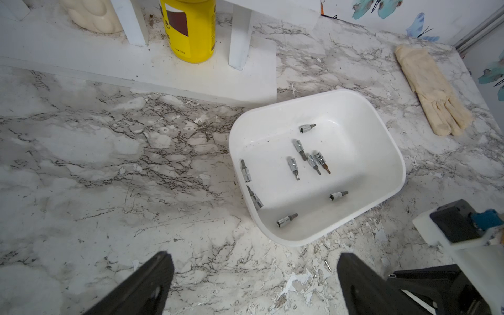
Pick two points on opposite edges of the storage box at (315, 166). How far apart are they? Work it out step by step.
Real span ≈ 16.6 cm
Edge pixels: (281, 102), (346, 222)
Apparent span = √((346 − 281)² + (222 − 102)²) = 136 px
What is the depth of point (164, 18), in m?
0.236
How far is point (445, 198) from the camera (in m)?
0.344
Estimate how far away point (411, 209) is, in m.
0.319
